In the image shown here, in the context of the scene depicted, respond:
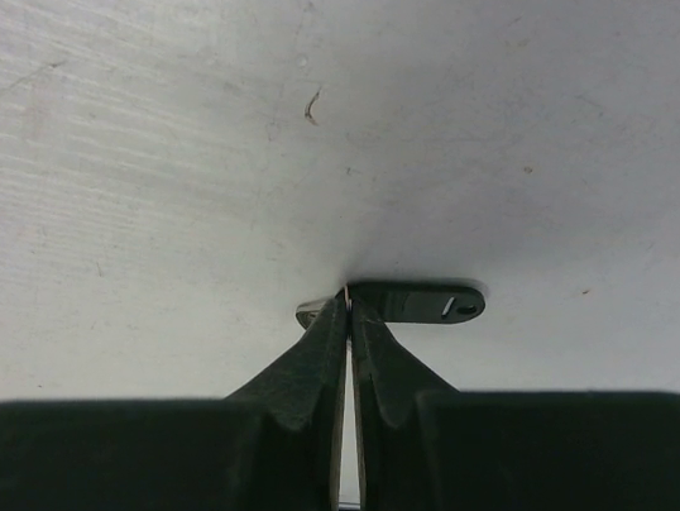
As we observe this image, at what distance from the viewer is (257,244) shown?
5.53 inches

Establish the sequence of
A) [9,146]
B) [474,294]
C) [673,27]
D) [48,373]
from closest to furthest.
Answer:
[673,27] → [9,146] → [474,294] → [48,373]

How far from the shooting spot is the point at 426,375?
8.7 cm

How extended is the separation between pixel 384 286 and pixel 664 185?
0.08 meters

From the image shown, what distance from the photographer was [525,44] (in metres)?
0.10

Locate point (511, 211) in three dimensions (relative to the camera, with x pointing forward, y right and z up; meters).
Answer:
(0.132, 0.046, 0.012)

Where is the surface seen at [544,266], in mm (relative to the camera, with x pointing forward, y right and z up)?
(151, 63, -3)

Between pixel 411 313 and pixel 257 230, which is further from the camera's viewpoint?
pixel 411 313

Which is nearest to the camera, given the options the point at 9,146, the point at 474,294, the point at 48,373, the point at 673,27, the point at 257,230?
the point at 673,27

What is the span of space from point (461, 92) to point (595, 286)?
0.09m

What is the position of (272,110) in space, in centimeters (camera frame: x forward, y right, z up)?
(10.6, -1.4, 3.1)

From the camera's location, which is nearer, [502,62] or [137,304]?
[502,62]

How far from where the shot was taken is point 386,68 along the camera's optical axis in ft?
0.32

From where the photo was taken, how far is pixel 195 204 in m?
0.13

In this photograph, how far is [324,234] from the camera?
0.14m

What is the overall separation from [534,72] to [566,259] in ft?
0.23

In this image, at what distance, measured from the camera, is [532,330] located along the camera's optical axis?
18.2 cm

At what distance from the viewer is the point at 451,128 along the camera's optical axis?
11.0cm

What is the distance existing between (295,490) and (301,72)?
0.08 metres

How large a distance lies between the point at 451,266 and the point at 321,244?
4.0 centimetres

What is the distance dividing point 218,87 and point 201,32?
0.01m

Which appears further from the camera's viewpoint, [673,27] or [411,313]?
[411,313]

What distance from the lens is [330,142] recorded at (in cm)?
11.3
